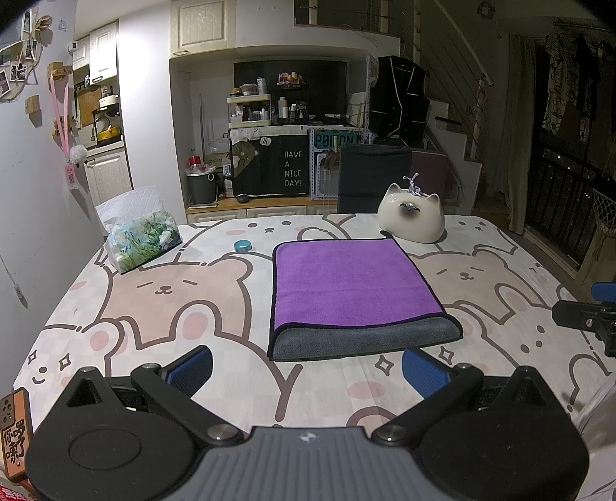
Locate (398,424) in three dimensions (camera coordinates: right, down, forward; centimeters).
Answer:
(2.3, 3.5, 6.3)

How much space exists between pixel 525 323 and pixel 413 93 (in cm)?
200.8

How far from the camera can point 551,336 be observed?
0.395m

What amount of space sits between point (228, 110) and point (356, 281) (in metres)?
2.310

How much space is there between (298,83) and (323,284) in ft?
6.361

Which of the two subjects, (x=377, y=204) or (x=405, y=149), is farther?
(x=377, y=204)

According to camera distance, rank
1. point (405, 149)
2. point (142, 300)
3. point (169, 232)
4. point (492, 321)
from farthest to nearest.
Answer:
1. point (405, 149)
2. point (169, 232)
3. point (142, 300)
4. point (492, 321)

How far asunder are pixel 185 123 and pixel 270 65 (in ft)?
2.789

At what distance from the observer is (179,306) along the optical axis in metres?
0.470

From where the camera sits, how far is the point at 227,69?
6.168 ft

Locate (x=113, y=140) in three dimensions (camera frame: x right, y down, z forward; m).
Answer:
(-1.552, -1.130, 1.720)

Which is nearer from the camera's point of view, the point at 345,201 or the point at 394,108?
the point at 345,201

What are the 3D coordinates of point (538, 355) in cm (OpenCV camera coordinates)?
(39.7, 12.7, 36.4)

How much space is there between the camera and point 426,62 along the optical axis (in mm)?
1627

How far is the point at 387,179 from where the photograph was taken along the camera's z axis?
1351mm

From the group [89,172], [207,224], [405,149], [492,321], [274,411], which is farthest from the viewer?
[89,172]

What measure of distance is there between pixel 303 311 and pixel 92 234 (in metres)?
1.088

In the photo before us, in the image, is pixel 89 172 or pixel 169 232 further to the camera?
pixel 89 172

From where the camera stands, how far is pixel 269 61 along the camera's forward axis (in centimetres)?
185.9

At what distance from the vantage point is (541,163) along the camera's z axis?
206.7 cm

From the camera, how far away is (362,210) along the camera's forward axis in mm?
1438

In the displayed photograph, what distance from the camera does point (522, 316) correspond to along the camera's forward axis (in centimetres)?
44.6

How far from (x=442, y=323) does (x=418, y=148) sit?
2013mm
